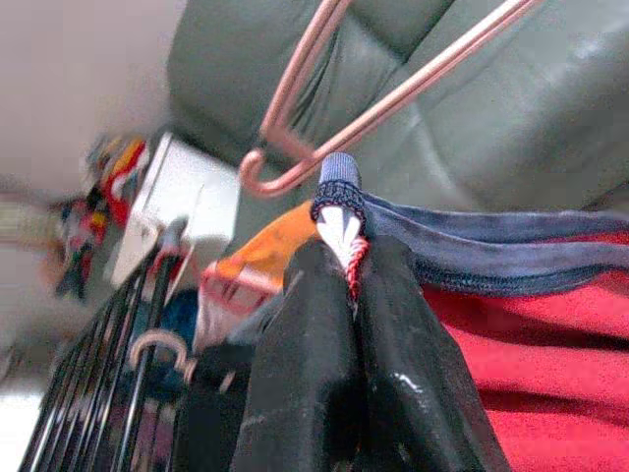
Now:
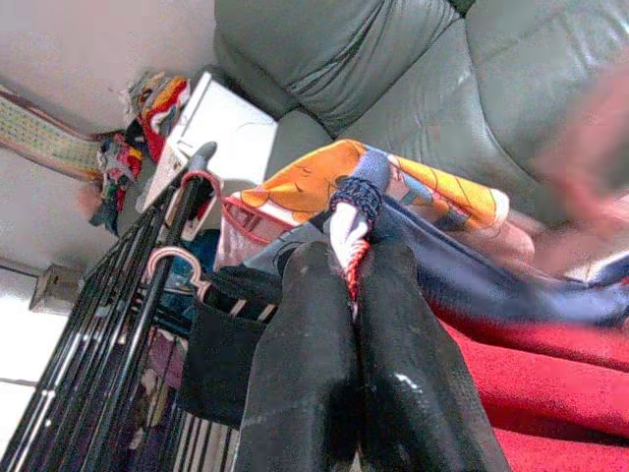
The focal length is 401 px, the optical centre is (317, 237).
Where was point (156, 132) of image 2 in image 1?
[119, 197]
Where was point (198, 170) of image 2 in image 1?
[170, 247]
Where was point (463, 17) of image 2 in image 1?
[407, 61]
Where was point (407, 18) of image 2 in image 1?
[353, 68]
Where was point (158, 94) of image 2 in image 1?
[117, 159]
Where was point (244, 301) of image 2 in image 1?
[232, 373]
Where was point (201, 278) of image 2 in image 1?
[187, 359]
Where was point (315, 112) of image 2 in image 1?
[277, 163]
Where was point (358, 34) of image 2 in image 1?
[310, 88]
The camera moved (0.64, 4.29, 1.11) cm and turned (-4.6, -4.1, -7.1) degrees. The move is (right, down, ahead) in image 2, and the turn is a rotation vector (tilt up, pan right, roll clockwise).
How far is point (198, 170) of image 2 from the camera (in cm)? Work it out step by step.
Match in image 1: (170, 247)
Lens distortion: small
With the camera's turn undone = (170, 247) rotated by (4.6, 4.1, 7.1) degrees = (203, 199)
Parallax in y = 199 - 170 = 29 px
Pixels from centre = 199 - 237 = -38 px
Depth = (focal length * move down - pixels from centre * move ahead) / parallax = (401 * 4.29 - (-38) * 1.11) / 29 = (1720.29 - (-42.18)) / 29 = 1762.47 / 29 = 60.8 cm
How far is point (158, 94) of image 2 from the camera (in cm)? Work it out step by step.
Match in image 1: (117, 159)
Lens distortion: small
With the camera's turn undone = (117, 159) rotated by (4.6, 4.1, 7.1) degrees = (161, 106)
Parallax in y = 106 - 94 = 12 px
Pixels from centre = 106 - 237 = -131 px
Depth = (focal length * move down - pixels from centre * move ahead) / parallax = (401 * 4.29 - (-131) * 1.11) / 12 = (1720.29 - (-145.41)) / 12 = 1865.7 / 12 = 155.5 cm
